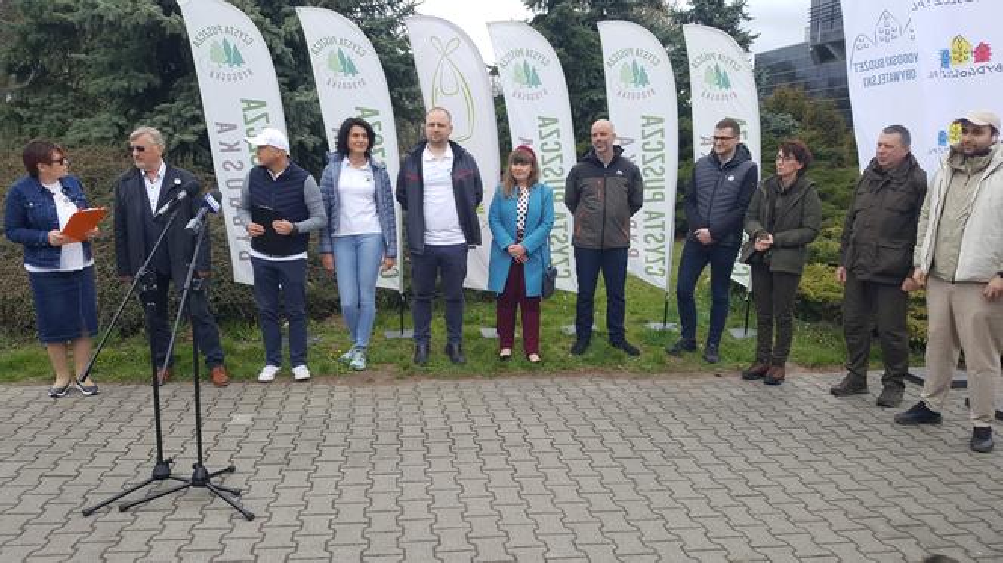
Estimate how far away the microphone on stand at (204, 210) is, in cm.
431.8
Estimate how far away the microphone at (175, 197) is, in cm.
442.4
